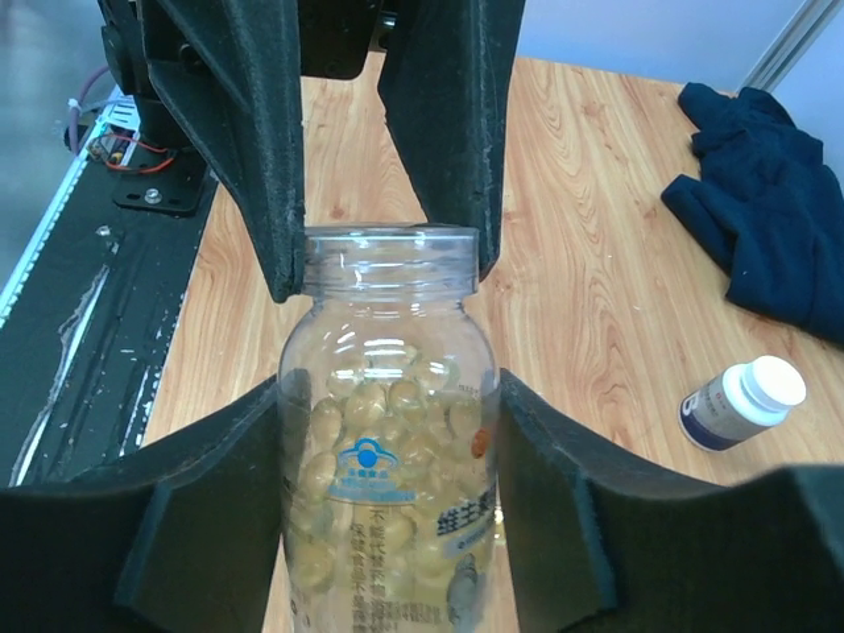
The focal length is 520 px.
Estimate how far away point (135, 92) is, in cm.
41.1
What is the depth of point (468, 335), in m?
0.109
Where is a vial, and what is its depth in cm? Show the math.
Location: (745, 401)
Edge pixels: (684, 429), (799, 374)
Size in pixels = √((799 - 684)² + (429 - 374)²) = 127 px
Physical size ≈ 9.4 cm
Depth = focal length · physical size / size in pixels = 520 · 9.4 / 127 = 38.5 cm
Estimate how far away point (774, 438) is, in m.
0.439
